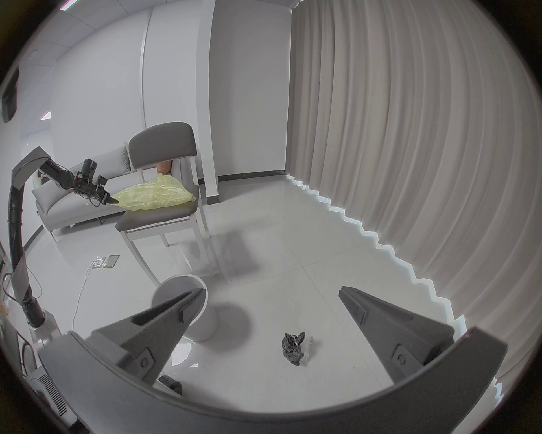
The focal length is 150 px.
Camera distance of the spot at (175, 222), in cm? Looks like 54.7 centimetres.
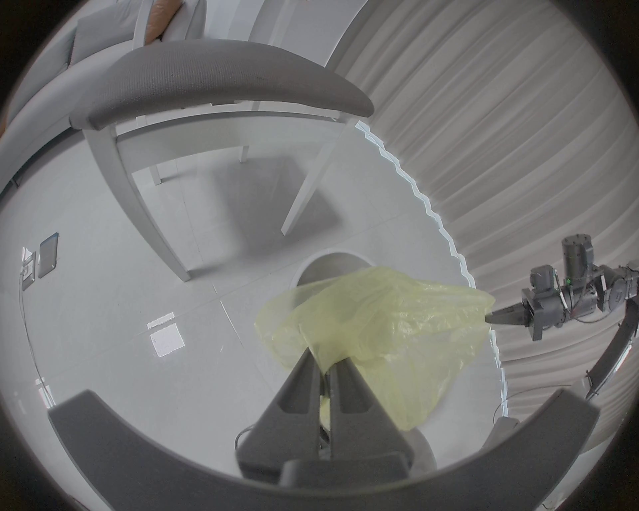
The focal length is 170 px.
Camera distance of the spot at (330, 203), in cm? Looks like 73.2 centimetres.
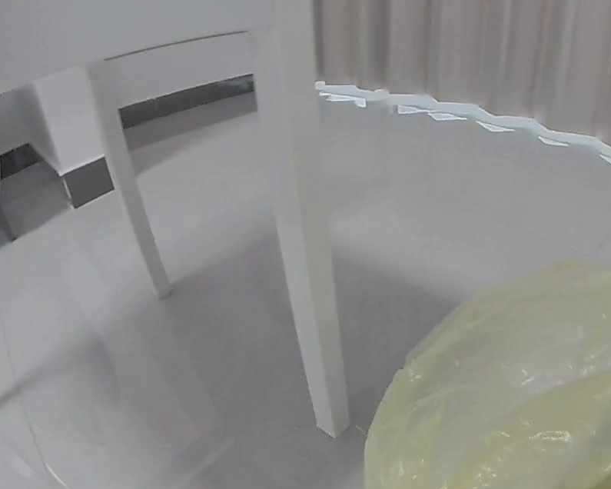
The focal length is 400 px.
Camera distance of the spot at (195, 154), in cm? Looks like 123.7 centimetres.
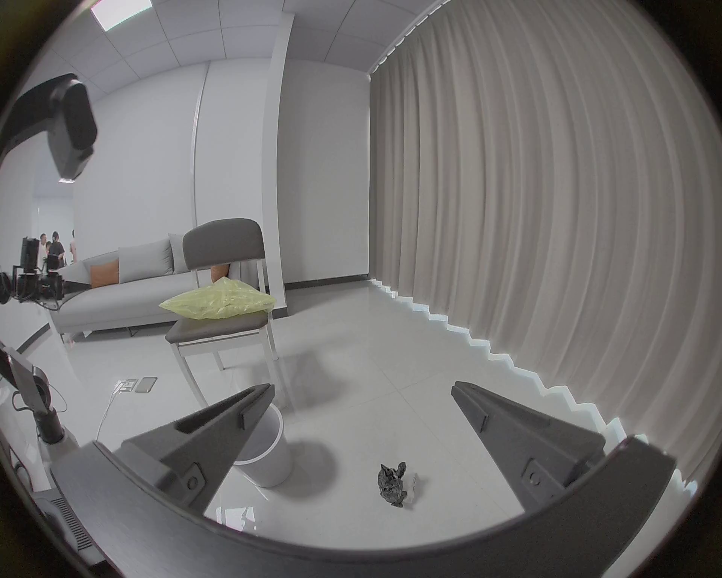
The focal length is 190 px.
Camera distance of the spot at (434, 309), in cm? Looks like 157.0 centimetres.
